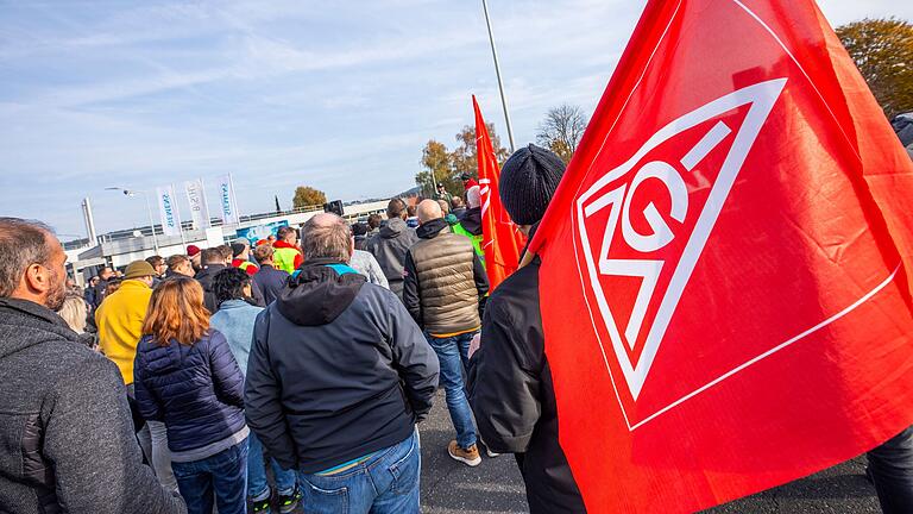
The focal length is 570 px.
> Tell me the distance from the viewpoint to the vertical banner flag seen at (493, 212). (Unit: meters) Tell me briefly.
About 3.79 meters from the camera.
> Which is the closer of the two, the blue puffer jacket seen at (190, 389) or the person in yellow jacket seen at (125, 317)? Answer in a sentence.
The blue puffer jacket is in front.
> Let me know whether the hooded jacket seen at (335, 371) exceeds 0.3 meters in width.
Yes
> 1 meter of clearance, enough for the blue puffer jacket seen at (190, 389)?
Yes
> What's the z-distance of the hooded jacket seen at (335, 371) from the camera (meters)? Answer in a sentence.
I'd estimate 2.09 meters.
